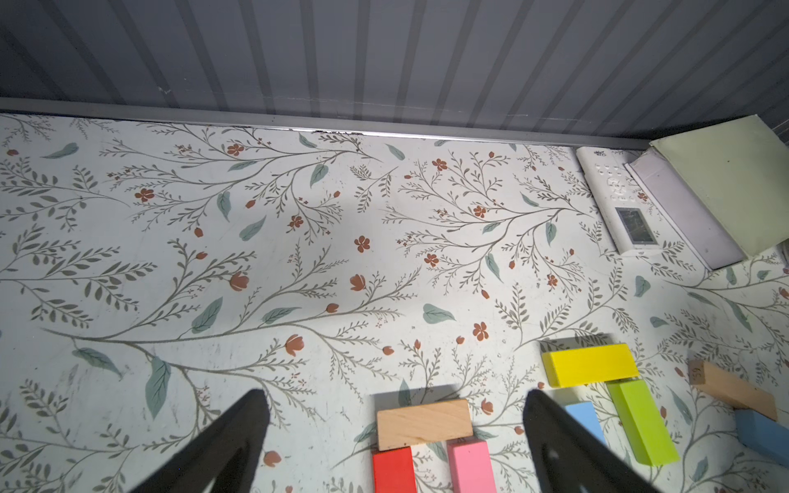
Which is positioned farther from the gripper's fingertips, the white remote located at (612,183) or the light blue block located at (584,408)? Format: JSON
Answer: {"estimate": "white remote"}
Which item is farther from the fingertips of the robot's gripper, the plain tan block located at (439,422) or the lime green rectangular wooden block located at (653,447)? Format: JSON
Answer: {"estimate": "lime green rectangular wooden block"}
